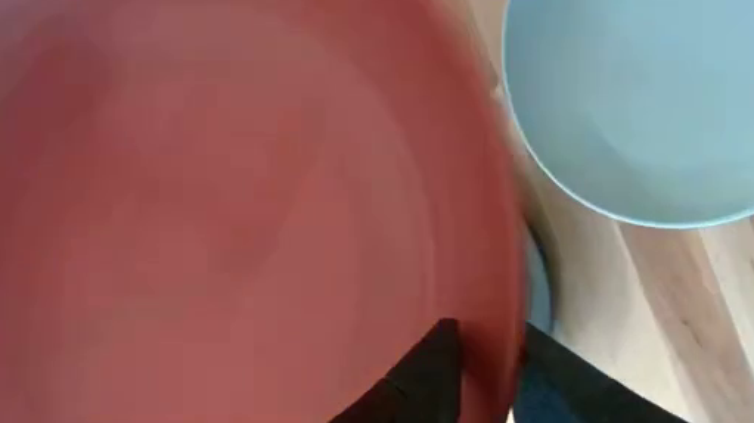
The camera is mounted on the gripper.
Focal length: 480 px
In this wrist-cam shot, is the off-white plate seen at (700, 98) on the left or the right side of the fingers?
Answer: The answer is right.
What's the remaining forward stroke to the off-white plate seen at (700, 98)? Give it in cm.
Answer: 16.6 cm or so.
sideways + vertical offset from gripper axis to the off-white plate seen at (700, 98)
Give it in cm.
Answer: You'd move 12.2 cm right and 5.0 cm up.
